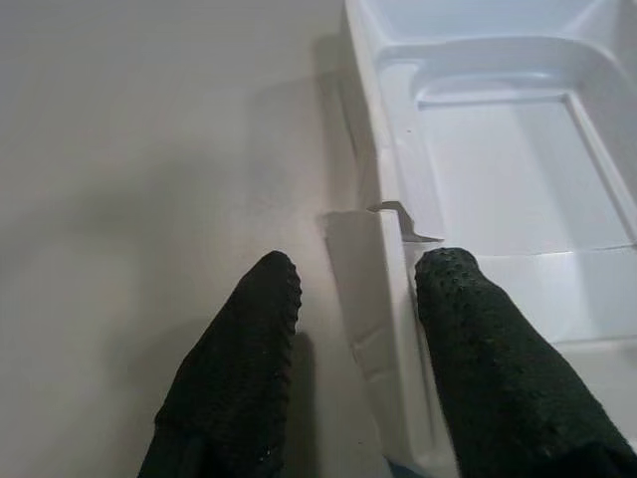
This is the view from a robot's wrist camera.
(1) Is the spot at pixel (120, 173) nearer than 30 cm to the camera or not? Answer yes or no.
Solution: Yes
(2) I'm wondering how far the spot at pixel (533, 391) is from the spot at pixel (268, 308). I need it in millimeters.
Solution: ~45 mm
